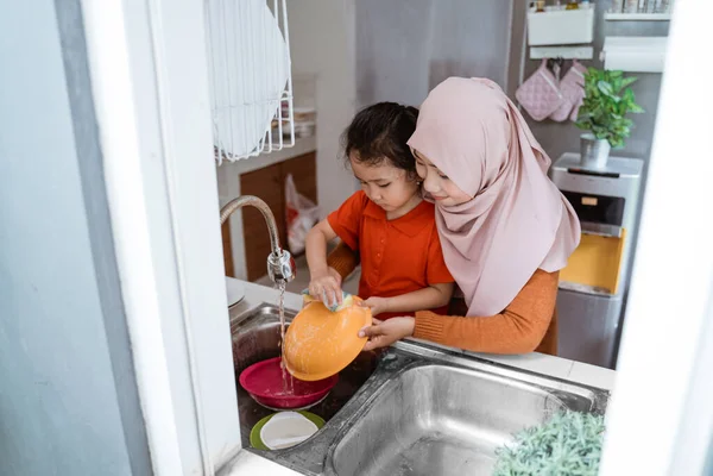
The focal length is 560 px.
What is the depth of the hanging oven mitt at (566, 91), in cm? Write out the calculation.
Opposite edges: (577, 61), (562, 122)
Physical size: about 28.3 cm
Apparent size = sqrt((577 - 562)^2 + (122 - 61)^2) = 63 px
Distance from the camera = focal length * physical size / apparent size = 560 * 28.3 / 63 = 251.6 cm
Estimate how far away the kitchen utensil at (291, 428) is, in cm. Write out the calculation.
Opposite edges: (249, 433), (324, 424)
Physical size: about 14.5 cm
Apparent size = sqrt((324 - 249)^2 + (433 - 424)^2) = 76 px
Distance from the camera = focal length * physical size / apparent size = 560 * 14.5 / 76 = 106.8 cm
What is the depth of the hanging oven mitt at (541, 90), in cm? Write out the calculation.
Opposite edges: (546, 59), (536, 121)
Physical size: about 28.6 cm
Apparent size = sqrt((546 - 536)^2 + (121 - 59)^2) = 63 px
Distance from the camera = focal length * physical size / apparent size = 560 * 28.6 / 63 = 254.2 cm
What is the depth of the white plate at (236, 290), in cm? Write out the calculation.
Opposite edges: (227, 276), (229, 308)
Physical size: about 7.5 cm
Apparent size = sqrt((229 - 227)^2 + (308 - 276)^2) = 32 px
Distance from the camera = focal length * physical size / apparent size = 560 * 7.5 / 32 = 131.2 cm
